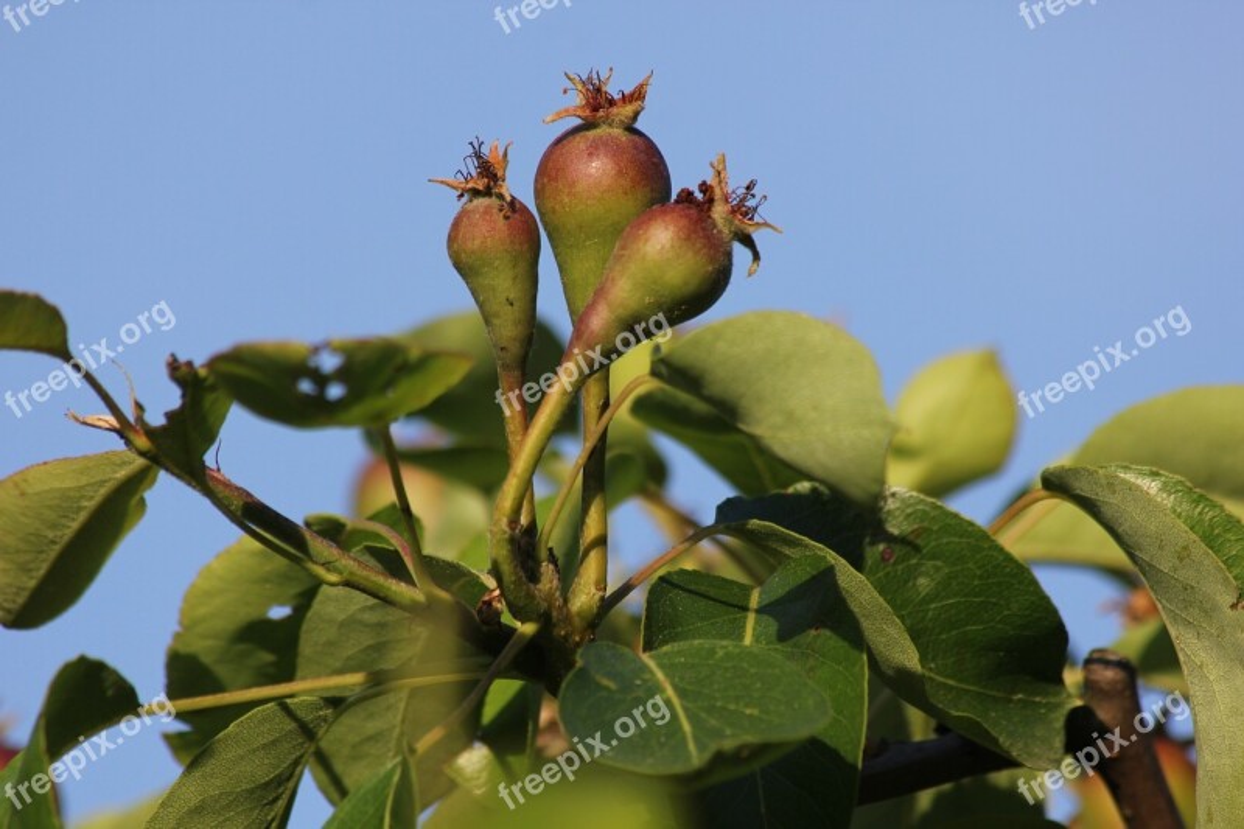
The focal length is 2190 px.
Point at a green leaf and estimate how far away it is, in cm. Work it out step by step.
Location: (932, 612)
Edge pixels: (779, 493), (1062, 717)
Apparent size = √((1062 − 779)² + (717 − 493)²) = 361 px
Real size ≈ 5.3 cm
Distance from the camera = focal length × real size ÷ apparent size = 2190 × 5.3 ÷ 361 = 32.2 cm
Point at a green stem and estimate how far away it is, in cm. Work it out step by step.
Location: (268, 521)
Edge pixels: (84, 378), (420, 608)
Apparent size = √((420 − 84)² + (608 − 378)²) = 407 px
Real size ≈ 5.4 cm
Distance from the camera = focal length × real size ÷ apparent size = 2190 × 5.4 ÷ 407 = 29.1 cm
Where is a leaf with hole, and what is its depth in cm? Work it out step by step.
Location: (338, 381)
Edge pixels: (216, 381), (465, 375)
Apparent size = √((465 − 216)² + (381 − 375)²) = 249 px
Real size ≈ 3.0 cm
Distance from the camera = focal length × real size ÷ apparent size = 2190 × 3.0 ÷ 249 = 26.4 cm
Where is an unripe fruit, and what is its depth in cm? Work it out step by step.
Location: (597, 181)
Edge pixels: (573, 318), (610, 72)
Apparent size = √((610 − 573)² + (318 − 72)²) = 249 px
Real size ≈ 3.4 cm
Distance from the camera = focal length × real size ÷ apparent size = 2190 × 3.4 ÷ 249 = 29.9 cm
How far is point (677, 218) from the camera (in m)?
0.286
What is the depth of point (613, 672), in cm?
27.0
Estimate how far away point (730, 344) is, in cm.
27.7
